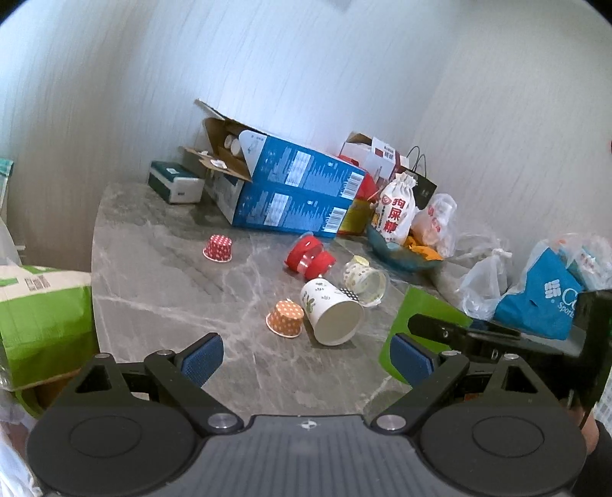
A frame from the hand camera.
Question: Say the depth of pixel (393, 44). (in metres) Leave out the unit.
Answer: 0.78

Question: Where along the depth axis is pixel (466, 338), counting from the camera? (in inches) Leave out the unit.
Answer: 7

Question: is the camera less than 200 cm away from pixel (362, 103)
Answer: Yes

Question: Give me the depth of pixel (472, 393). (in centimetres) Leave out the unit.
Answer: 8

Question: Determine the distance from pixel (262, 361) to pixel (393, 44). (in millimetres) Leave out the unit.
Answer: 1122

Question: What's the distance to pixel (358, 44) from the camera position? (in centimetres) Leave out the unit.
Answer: 72

